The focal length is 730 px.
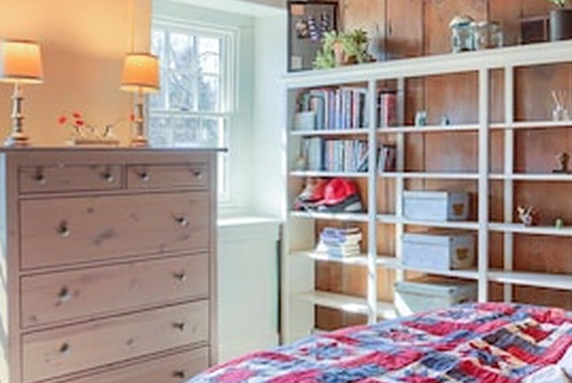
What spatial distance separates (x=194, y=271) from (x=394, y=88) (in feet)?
4.92

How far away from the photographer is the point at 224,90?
179 inches

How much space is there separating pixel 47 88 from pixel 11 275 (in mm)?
976

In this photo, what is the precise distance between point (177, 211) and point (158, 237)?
141 millimetres

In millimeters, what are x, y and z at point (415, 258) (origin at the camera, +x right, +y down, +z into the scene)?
(670, 342, 3682)

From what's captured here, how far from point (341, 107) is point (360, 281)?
40.5 inches

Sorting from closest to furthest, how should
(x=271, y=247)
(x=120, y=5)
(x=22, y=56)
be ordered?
1. (x=22, y=56)
2. (x=120, y=5)
3. (x=271, y=247)

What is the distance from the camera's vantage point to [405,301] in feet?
12.5

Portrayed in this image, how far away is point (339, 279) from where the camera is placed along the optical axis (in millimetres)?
4422

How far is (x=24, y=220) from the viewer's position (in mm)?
2915

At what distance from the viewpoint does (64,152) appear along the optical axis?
299cm

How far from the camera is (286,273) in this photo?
437 centimetres

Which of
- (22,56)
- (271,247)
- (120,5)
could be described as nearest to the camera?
(22,56)

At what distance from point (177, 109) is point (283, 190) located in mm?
768

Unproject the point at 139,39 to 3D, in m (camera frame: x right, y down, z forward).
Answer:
(-0.72, -0.77, 3.78)

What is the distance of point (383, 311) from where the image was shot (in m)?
4.02

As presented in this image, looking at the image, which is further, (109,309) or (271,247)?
(271,247)

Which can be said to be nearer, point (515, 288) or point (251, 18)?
point (515, 288)

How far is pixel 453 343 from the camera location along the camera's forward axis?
2.15 meters

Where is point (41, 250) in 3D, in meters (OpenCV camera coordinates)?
(-0.91, 0.22, 2.97)

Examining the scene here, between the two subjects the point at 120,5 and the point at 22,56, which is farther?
the point at 120,5

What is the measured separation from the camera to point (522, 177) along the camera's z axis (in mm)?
3288

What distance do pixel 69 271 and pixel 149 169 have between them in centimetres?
53
